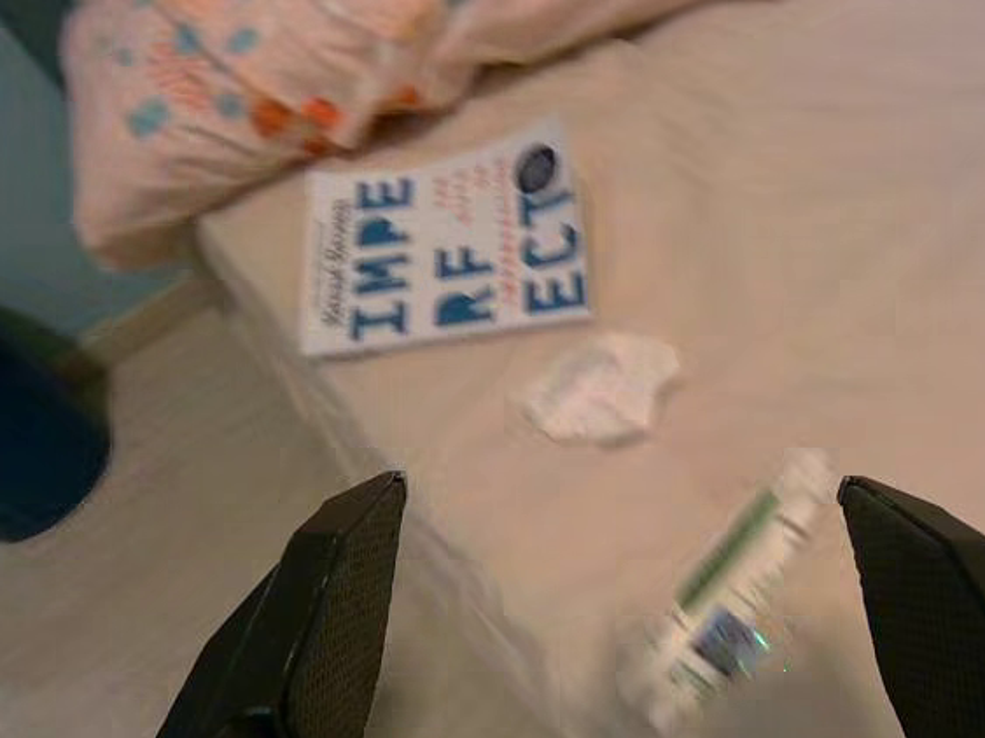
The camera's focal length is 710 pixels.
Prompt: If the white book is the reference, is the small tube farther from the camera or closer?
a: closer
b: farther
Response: a

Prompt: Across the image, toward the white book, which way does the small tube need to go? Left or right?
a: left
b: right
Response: a

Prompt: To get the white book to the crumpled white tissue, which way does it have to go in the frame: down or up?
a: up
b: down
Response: b

